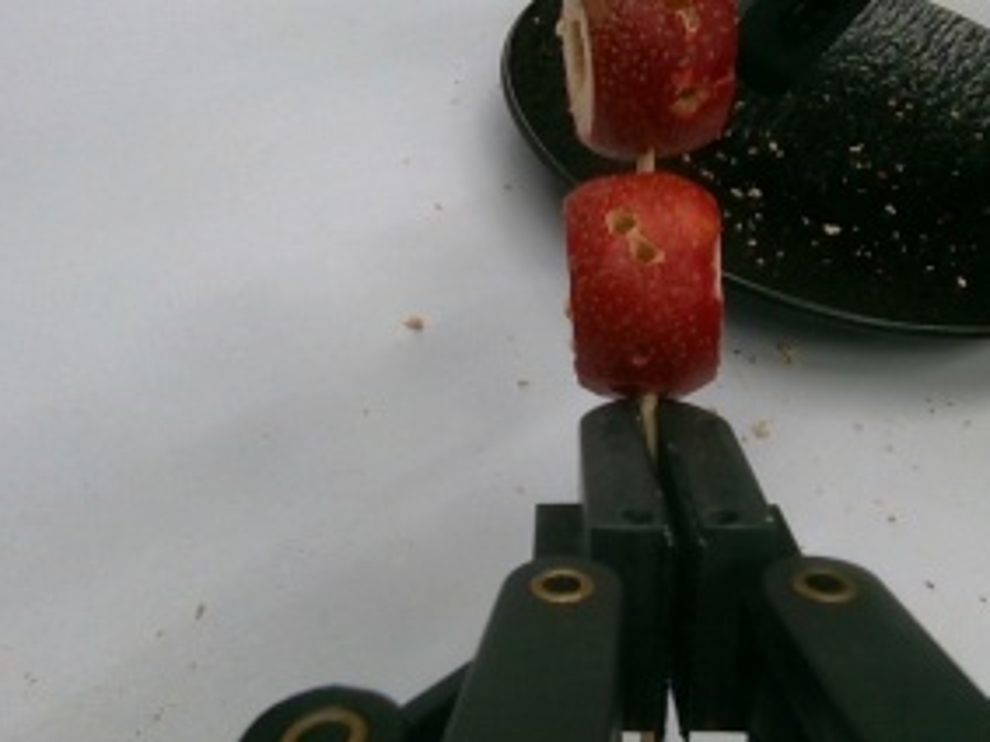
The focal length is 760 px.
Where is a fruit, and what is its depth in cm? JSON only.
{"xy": [638, 215], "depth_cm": 8.4}
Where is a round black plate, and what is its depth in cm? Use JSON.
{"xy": [928, 183], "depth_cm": 24.5}
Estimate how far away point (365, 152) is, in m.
0.232
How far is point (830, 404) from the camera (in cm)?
19.3
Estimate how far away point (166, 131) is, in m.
0.226
